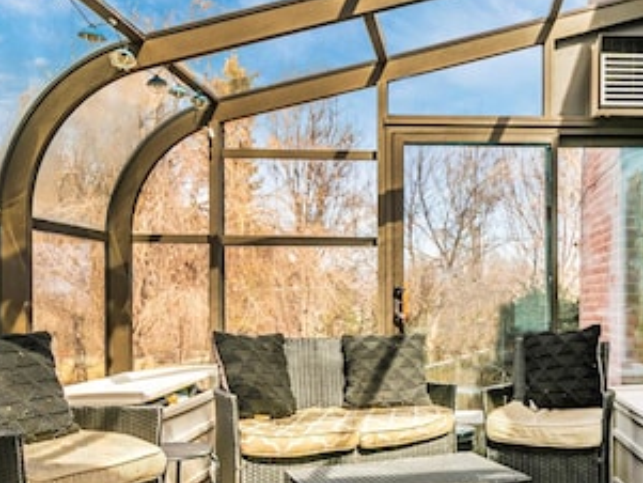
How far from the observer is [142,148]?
5038 mm

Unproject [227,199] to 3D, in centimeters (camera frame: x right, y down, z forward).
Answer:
(-61, -27, 515)

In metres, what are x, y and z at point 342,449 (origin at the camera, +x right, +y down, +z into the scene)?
(0.11, 1.03, 3.46)

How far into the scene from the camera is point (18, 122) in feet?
13.3

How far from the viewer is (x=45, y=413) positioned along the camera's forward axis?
314 centimetres

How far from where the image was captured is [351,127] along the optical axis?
4993mm

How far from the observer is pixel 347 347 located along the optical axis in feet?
14.2

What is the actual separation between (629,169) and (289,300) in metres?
2.47

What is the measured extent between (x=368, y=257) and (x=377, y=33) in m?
1.42

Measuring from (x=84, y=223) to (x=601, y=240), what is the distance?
3.31 m

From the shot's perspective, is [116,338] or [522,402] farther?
[116,338]

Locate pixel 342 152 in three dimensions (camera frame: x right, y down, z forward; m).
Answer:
(0.17, -0.59, 4.99)

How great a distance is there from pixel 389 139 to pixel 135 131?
1631mm

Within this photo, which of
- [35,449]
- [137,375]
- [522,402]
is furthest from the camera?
[137,375]

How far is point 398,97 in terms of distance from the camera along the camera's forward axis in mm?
4946

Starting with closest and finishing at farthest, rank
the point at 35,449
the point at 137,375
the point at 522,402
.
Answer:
the point at 35,449, the point at 522,402, the point at 137,375

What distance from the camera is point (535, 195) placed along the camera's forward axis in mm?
4714

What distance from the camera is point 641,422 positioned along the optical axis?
3241 mm

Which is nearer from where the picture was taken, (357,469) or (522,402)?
(357,469)

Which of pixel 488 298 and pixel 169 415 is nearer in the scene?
pixel 169 415

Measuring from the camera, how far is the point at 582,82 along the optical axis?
4.75 m

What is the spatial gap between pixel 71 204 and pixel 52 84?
2.66ft

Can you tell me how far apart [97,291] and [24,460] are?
92.2 inches
